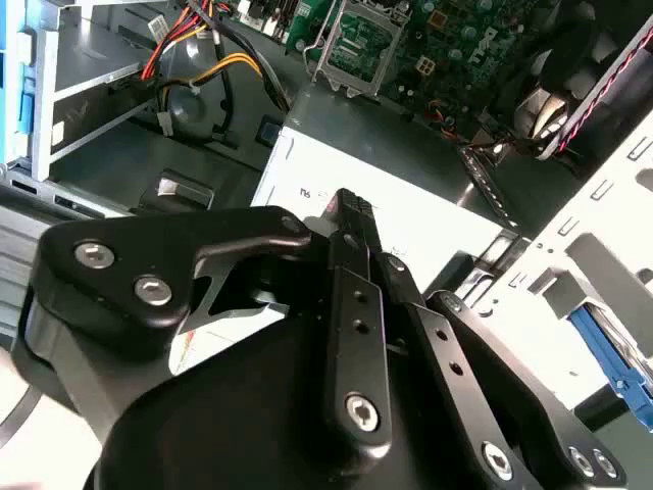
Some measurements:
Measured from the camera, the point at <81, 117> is 23.3 centimetres away.
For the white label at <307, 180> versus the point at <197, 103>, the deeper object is the point at <197, 103>.
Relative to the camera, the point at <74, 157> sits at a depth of 27.5 centimetres.
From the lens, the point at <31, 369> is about 8.0 centimetres away.
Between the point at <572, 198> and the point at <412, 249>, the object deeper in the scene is the point at <412, 249>.
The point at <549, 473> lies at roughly 7.7 centimetres from the camera.
